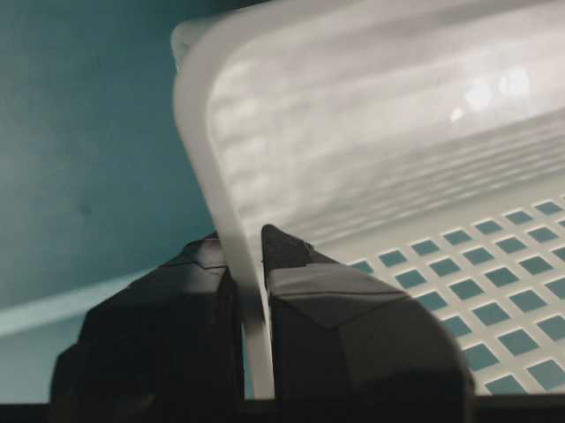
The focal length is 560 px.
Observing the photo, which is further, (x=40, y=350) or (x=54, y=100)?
(x=40, y=350)

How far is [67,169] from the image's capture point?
24.2cm

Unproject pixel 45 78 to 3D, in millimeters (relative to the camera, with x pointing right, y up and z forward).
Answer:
(-90, 52, 223)

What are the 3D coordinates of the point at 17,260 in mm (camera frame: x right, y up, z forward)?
(-114, -24, 250)

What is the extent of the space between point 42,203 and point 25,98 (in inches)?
1.83

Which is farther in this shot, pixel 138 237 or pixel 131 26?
pixel 138 237

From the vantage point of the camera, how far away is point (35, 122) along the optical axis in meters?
0.23

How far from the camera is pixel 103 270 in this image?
269 millimetres

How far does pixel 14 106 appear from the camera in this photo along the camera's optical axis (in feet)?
0.73

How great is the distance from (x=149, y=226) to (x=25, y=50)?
9.4 centimetres

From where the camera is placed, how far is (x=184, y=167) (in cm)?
26.0

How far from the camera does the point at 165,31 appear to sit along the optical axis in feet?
0.76

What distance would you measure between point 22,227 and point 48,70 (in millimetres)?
71

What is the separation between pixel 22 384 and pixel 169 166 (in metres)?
0.13

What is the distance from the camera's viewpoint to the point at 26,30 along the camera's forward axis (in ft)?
0.70

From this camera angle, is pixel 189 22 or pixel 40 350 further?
pixel 40 350

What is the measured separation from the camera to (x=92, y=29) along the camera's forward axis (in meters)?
0.22

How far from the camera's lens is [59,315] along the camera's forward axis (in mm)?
270

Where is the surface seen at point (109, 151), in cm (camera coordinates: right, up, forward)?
(-7.1, 2.5, 24.5)

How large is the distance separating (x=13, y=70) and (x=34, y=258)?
0.08m

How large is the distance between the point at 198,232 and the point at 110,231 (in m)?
0.04
